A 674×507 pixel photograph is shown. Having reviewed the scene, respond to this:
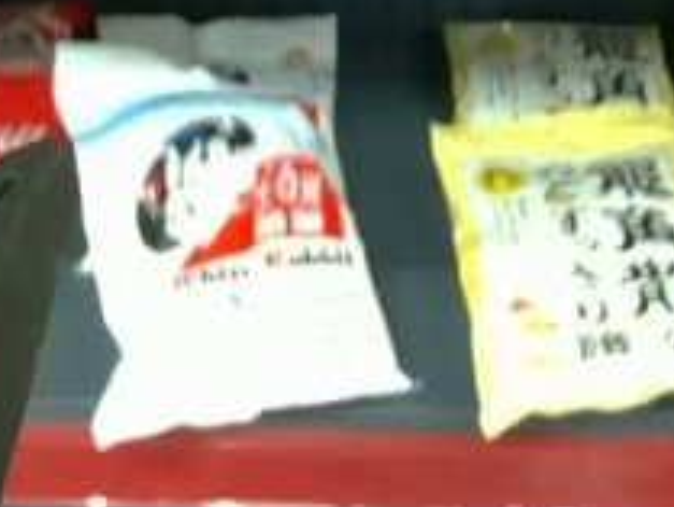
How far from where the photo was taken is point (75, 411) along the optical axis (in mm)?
465

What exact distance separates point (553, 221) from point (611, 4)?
180 millimetres

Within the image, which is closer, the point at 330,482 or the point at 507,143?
the point at 330,482

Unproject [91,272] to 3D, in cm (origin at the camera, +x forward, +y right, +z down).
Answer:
(50.2, -11.2, 0.9)

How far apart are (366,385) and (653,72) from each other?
0.846 ft

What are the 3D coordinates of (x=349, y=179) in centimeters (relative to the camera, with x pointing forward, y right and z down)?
(55.8, 0.8, -3.8)

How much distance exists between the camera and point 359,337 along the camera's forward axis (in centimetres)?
45.9

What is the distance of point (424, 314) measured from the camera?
0.494m

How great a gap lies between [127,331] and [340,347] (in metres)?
0.092

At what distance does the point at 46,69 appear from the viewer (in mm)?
592

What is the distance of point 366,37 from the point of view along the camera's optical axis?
638 mm

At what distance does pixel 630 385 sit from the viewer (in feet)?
1.446

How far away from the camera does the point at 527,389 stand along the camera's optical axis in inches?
17.48

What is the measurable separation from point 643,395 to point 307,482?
0.146 metres

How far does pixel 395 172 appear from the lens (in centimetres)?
55.9

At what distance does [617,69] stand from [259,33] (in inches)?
8.03

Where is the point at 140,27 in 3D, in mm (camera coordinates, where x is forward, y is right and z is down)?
(604, -109, -126)

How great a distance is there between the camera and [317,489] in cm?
45.9

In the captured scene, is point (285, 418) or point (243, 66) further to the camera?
point (243, 66)

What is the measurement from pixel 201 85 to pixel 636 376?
23.7cm
